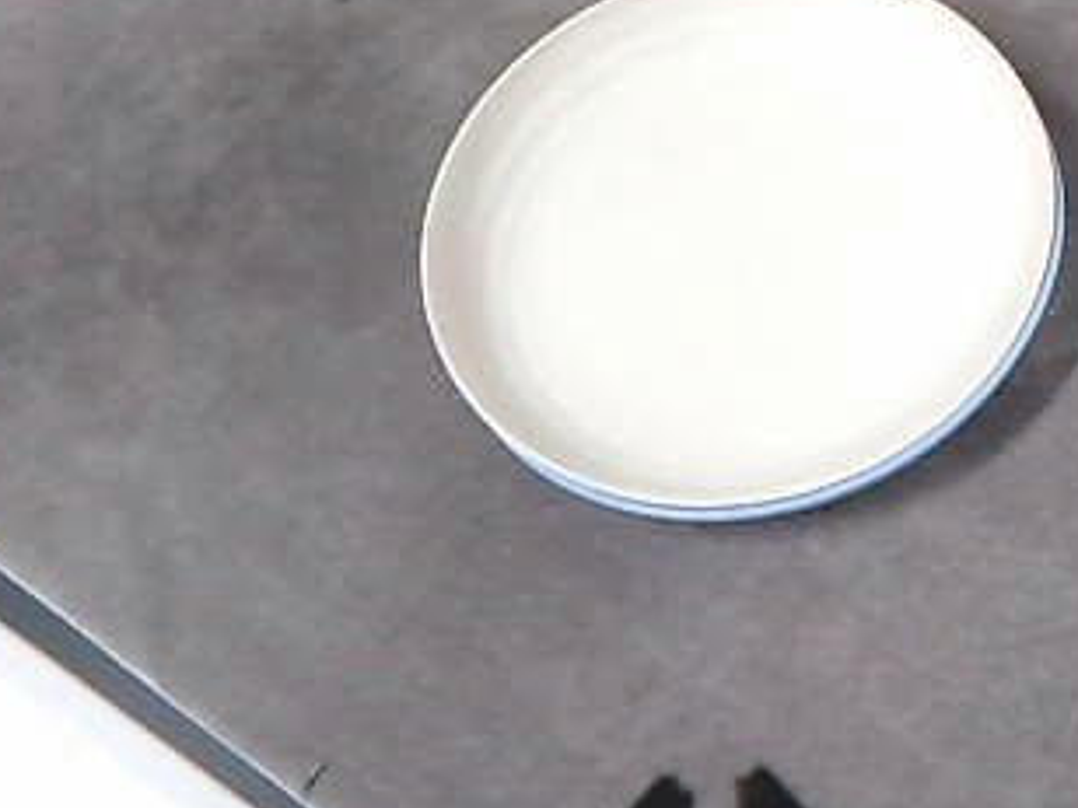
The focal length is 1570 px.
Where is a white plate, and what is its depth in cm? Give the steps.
Position in the image: (743, 218)
Opposite edges: (455, 383), (1027, 96)
Size in pixels = √((1027 - 455)² + (383 - 96)²) = 640 px
Physical size ≈ 20.0 cm
Distance = focal length × physical size / size in pixels = 1570 × 20.0 / 640 = 49.1 cm
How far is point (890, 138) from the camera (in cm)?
51.6
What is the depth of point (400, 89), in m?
0.598
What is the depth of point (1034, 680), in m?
0.431
